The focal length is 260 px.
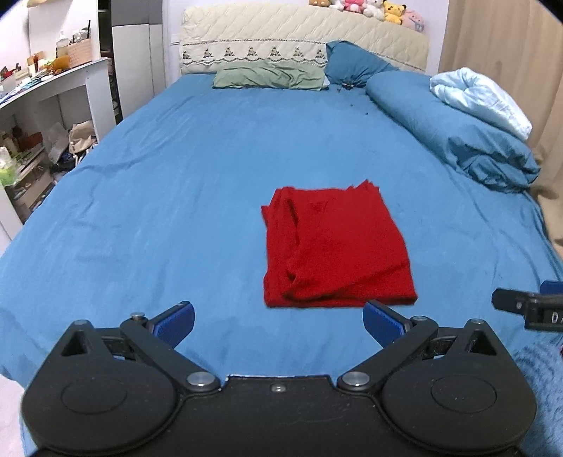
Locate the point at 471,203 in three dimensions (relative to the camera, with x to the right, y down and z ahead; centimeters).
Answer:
(53.3, -10.9, 56.5)

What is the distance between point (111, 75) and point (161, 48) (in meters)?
0.732

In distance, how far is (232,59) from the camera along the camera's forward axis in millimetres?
1423

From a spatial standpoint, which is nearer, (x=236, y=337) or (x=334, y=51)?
(x=236, y=337)

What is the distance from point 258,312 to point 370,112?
1.094 meters

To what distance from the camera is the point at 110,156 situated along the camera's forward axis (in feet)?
1.985

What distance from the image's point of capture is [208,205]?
48.7 cm

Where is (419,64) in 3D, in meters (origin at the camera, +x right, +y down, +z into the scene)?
(1.076, -1.351, 1.407)

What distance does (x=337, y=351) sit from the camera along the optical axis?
29.6 centimetres

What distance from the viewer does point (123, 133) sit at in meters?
0.725

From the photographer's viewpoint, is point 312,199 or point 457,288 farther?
point 312,199

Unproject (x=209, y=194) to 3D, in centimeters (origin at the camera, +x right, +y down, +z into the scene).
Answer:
(-13.7, -9.8, 51.2)

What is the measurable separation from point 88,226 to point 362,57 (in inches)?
69.35

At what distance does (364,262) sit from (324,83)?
127.4cm

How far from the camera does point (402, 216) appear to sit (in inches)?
19.69

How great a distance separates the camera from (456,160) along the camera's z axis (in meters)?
0.664

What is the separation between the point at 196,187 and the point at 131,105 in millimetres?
1126

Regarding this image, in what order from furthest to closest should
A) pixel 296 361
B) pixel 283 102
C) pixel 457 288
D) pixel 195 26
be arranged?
pixel 195 26
pixel 283 102
pixel 457 288
pixel 296 361

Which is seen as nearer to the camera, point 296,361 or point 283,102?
point 296,361

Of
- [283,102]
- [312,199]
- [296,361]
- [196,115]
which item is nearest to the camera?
[296,361]

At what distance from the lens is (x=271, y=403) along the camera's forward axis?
0.173ft

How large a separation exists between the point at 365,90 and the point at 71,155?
1.674 metres

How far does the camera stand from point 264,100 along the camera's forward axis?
1060 millimetres
